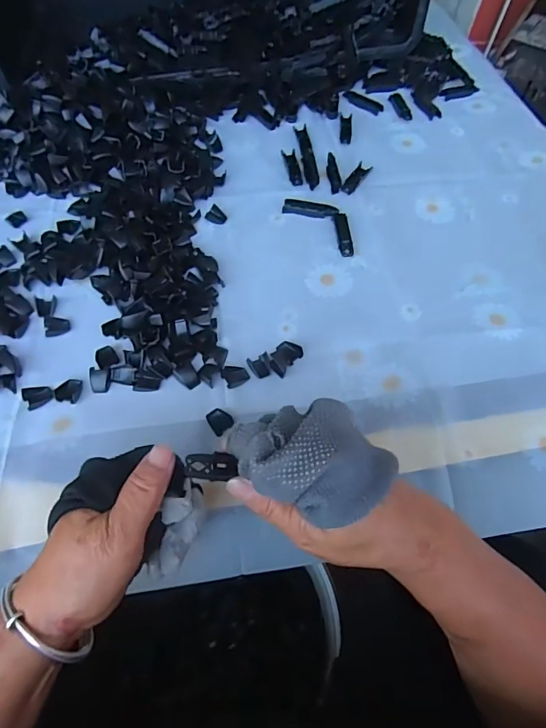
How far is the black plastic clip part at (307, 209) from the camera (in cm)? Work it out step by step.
Edges: (283, 205), (338, 213)
Actual size ≈ 6.7 cm
Size in pixels = √((338 - 283)² + (213 - 205)²) = 56 px
Focal length ≈ 440 px
Distance = focal length · actual size / size in pixels = 440 · 6.7 / 56 = 52.6 cm
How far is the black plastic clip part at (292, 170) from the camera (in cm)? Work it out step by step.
Edges: (282, 150), (294, 186)
Actual size ≈ 4.8 cm
Size in pixels = √((294 - 282)² + (186 - 150)²) = 38 px
Distance = focal length · actual size / size in pixels = 440 · 4.8 / 38 = 55.6 cm
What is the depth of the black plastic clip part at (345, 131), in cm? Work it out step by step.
Edges: (346, 116), (346, 144)
Actual size ≈ 3.8 cm
Size in pixels = 144 - 116 = 28 px
Distance = focal length · actual size / size in pixels = 440 · 3.8 / 28 = 59.7 cm
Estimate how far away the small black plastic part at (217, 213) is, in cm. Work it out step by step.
Edges: (208, 210), (225, 223)
Actual size ≈ 2.4 cm
Size in pixels = √((225 - 208)² + (223 - 210)²) = 21 px
Distance = focal length · actual size / size in pixels = 440 · 2.4 / 21 = 50.3 cm
